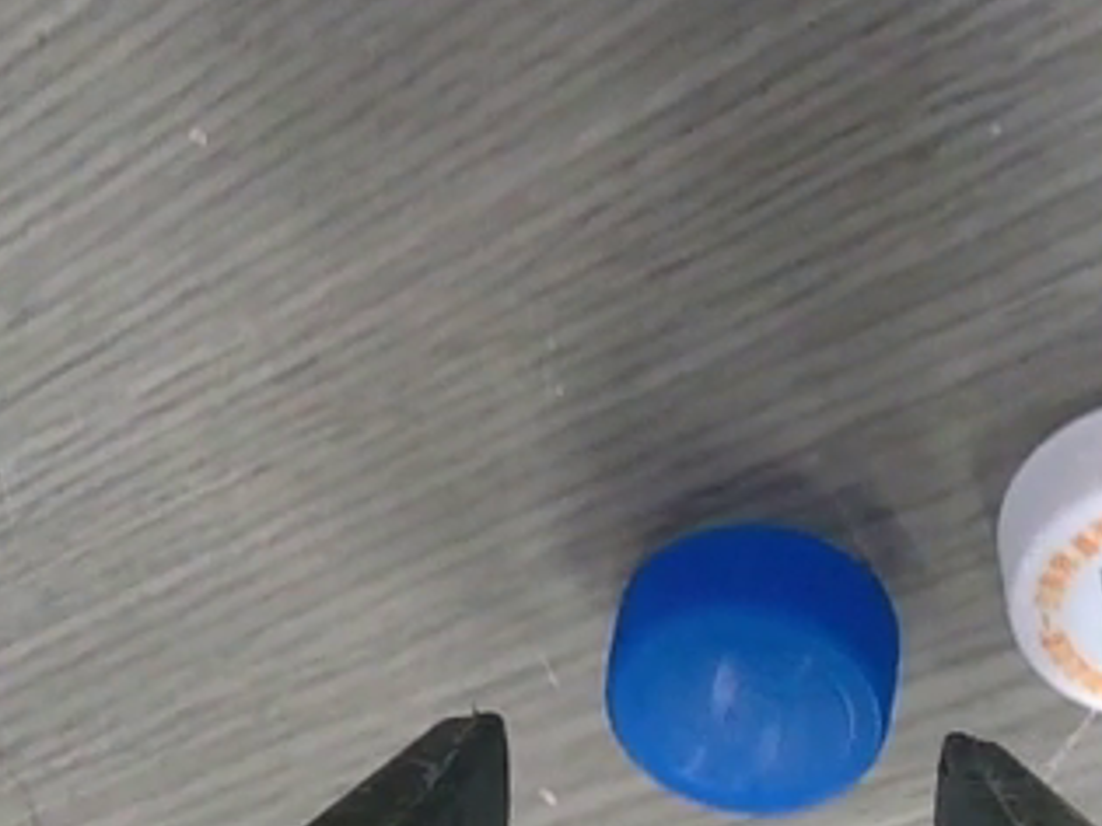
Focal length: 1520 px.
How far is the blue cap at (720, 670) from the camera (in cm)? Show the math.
True size ≈ 2.9 cm
Endpoints: (606, 670), (897, 670)
Size in the image = 897 - 606 = 291 px
Depth = focal length * true size / size in the image = 1520 * 2.9 / 291 = 15.1 cm
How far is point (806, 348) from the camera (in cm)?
14.2
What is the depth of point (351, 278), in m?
0.143
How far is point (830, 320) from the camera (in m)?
0.139
